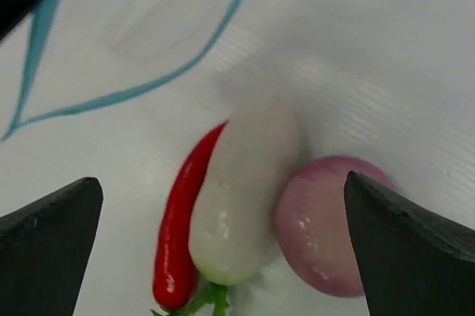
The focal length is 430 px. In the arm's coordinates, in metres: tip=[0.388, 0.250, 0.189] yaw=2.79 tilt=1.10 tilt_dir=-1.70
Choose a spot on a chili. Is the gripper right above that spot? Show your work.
Chili: at (182, 214)
Going straight down, the gripper lands at: (299, 192)
Gap right in the image ≈ -0.095 m
Gap up in the image ≈ -0.013 m
Image right, in the arm's axes = (cos(yaw), sin(yaw)) = (cos(2.79), sin(2.79)) = (-0.939, 0.344)
Image up, in the arm's axes = (-sin(yaw), cos(yaw)) = (-0.344, -0.939)
Move = gap right × image right + gap up × image up = -0.095 × (-0.939, 0.344) + (-0.013) × (-0.344, -0.939) = (0.094, -0.020) m
Target = tip + move = (0.388, 0.250) + (0.094, -0.020) = (0.482, 0.230) m
Distance to move = √(0.094² + (-0.020)²) = 0.096 m
Lined up (within 0.02 m)? 0.096 ≥ 0.02, so no
